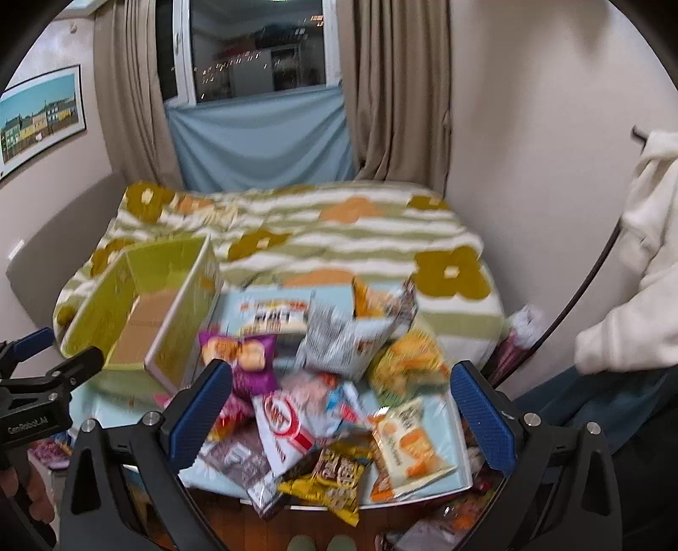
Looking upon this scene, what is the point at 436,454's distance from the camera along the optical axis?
261mm

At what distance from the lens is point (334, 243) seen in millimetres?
931

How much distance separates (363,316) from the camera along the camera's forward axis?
0.367m

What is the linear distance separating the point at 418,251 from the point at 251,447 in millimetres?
798

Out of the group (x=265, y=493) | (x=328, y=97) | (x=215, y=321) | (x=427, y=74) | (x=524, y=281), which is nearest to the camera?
(x=265, y=493)

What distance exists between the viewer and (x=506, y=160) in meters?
0.780

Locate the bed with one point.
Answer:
(339,229)

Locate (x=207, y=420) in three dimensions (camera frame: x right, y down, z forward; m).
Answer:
(-0.050, 0.049, 0.080)

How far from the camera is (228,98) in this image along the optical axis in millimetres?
1167

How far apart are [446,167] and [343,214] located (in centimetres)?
76.4

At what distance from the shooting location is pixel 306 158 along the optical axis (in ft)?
4.864

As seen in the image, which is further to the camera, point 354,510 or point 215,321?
point 215,321

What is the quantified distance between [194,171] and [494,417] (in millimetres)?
1891

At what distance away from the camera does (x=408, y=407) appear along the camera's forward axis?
285 mm

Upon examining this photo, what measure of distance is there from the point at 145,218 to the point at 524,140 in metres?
1.686

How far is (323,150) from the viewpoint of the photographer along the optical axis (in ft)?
4.769

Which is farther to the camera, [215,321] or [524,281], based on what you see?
[524,281]

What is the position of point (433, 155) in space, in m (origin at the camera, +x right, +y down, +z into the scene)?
(0.543, -0.776, 1.297)
